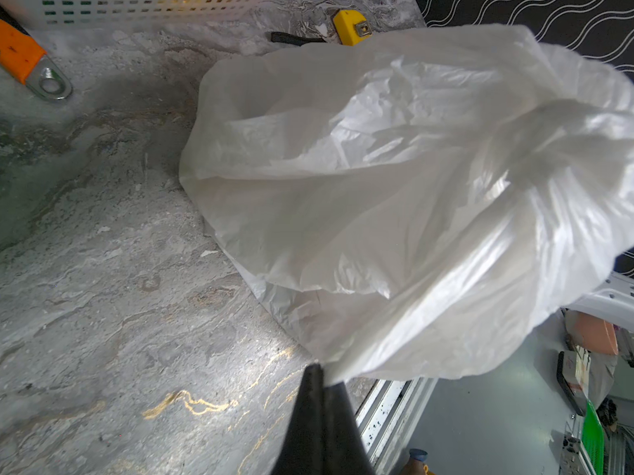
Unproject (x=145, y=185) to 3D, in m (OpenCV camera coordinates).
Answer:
(-0.149, -0.043, 0.245)

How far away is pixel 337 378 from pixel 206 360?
21.1 cm

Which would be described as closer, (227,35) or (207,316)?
(207,316)

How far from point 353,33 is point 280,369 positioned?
41.8cm

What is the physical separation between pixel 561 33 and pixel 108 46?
2.177 ft

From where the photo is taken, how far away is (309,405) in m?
0.07

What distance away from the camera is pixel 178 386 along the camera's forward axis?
24.2 centimetres

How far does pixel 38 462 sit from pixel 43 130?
0.22m

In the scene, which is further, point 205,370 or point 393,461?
point 393,461

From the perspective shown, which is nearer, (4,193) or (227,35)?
(4,193)

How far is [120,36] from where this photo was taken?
24.6 centimetres

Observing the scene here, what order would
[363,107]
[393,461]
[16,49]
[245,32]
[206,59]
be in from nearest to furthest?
[363,107], [16,49], [206,59], [245,32], [393,461]

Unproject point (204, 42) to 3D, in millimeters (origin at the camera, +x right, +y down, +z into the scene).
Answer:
(-118, -192, 286)

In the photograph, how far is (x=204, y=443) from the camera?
247mm

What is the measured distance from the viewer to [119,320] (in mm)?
226

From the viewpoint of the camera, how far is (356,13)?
1.282 feet

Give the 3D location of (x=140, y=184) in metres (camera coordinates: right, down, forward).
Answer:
(-0.152, -0.044, 0.244)

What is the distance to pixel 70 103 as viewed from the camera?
223 millimetres

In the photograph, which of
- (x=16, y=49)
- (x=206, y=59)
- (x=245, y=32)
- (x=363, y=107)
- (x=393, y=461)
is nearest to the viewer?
(x=363, y=107)

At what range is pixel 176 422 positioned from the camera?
239 millimetres

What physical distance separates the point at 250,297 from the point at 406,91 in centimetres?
22.9

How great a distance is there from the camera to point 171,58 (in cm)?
26.8
